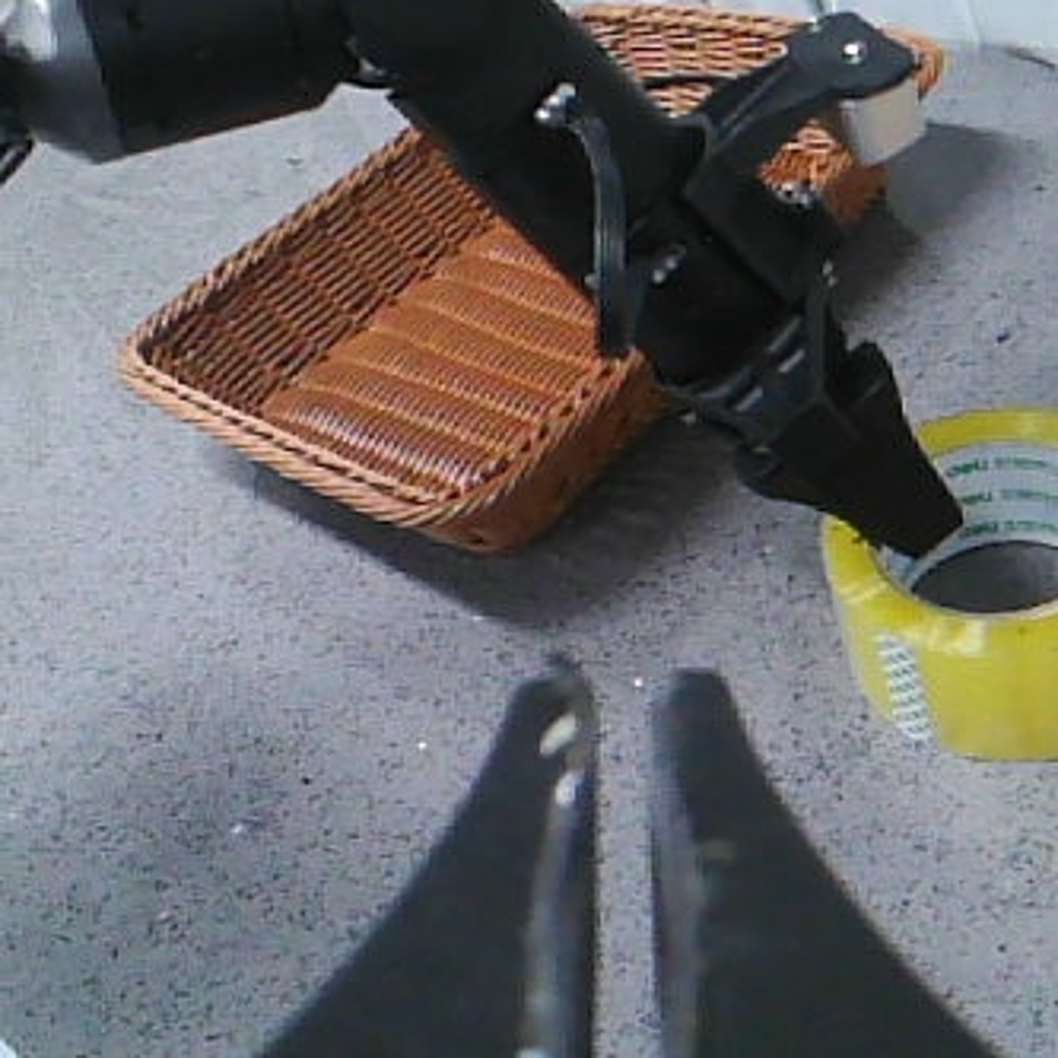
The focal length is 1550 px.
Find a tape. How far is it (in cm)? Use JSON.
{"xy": [1046, 681], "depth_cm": 45.5}
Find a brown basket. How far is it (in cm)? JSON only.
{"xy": [389, 351], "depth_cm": 72.3}
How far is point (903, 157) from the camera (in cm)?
74.8
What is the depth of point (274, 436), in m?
0.600
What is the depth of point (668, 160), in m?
0.427
